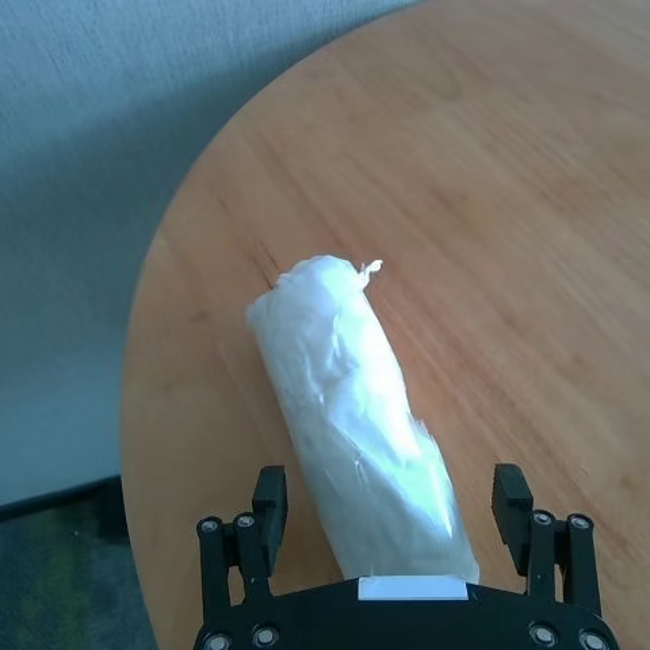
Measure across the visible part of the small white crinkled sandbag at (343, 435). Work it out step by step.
True size ≈ 3.9 cm
Opposite edges: (297, 451), (412, 414)
Apparent size = √((412 − 297)² + (451 − 414)²) = 121 px
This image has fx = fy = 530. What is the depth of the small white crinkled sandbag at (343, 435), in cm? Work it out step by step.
Depth = focal length × true size ÷ apparent size = 530 × 3.9 ÷ 121 = 17.1 cm
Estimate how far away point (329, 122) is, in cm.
32.0
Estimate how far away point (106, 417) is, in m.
0.76
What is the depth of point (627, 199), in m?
0.28
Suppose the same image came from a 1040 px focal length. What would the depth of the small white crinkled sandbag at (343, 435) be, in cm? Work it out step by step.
Depth = focal length × true size ÷ apparent size = 1040 × 3.9 ÷ 121 = 33.5 cm
